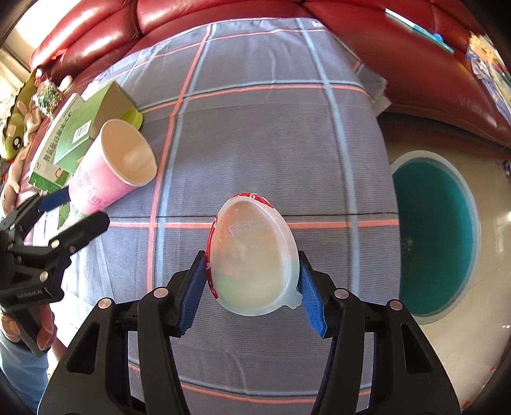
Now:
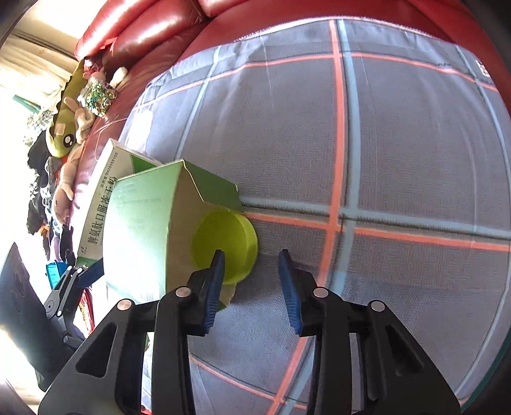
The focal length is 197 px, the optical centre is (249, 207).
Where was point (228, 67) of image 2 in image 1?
[144, 60]
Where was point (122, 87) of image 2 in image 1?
[67, 92]
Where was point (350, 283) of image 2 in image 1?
[188, 120]
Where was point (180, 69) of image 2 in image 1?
[116, 66]
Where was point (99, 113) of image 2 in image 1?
[47, 113]
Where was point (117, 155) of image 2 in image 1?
[76, 99]
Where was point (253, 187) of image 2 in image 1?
[145, 103]
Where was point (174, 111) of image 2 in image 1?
hidden
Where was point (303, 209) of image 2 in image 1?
[167, 101]
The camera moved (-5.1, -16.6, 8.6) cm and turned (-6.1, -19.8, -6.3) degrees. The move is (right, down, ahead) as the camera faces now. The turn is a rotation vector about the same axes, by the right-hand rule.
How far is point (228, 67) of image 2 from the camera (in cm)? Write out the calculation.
Same point in image 1: (144, 60)
Lens distortion: too large to triangulate
Depth by eye ≈ 19.8 cm
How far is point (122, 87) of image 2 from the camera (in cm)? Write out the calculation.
Same point in image 1: (67, 92)
Lens distortion: too large to triangulate
Depth by eye ≈ 52.0 cm
